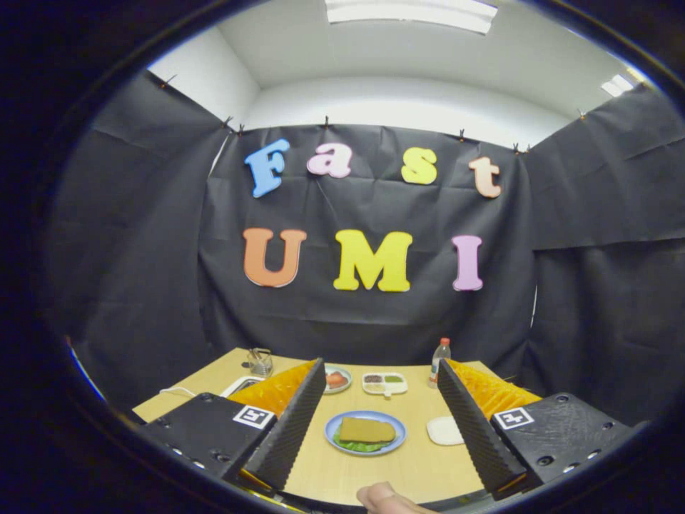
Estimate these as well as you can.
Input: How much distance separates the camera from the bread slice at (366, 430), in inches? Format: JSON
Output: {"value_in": 16.4}
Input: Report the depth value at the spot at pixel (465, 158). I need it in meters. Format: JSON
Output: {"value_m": 1.056}
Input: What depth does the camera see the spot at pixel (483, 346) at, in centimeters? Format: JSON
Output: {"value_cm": 93.7}
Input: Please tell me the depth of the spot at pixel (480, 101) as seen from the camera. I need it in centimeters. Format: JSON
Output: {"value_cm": 109.9}
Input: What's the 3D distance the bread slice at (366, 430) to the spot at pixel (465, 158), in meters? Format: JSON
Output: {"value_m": 1.468}
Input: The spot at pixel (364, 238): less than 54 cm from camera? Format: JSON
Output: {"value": false}
